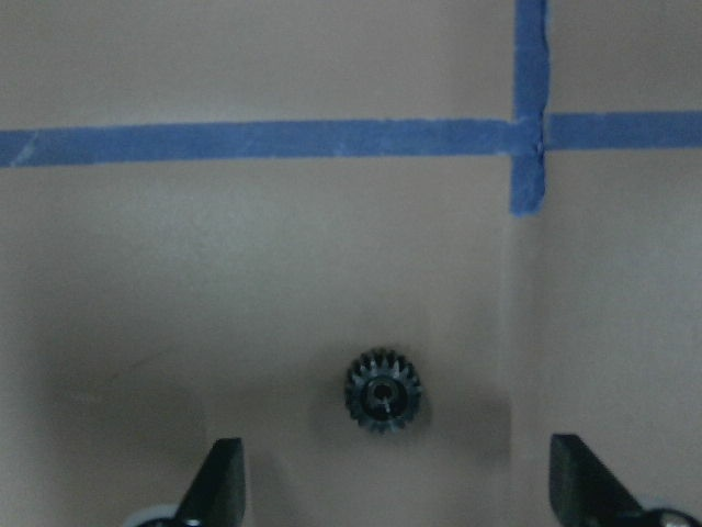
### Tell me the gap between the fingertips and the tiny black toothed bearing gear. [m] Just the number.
0.026

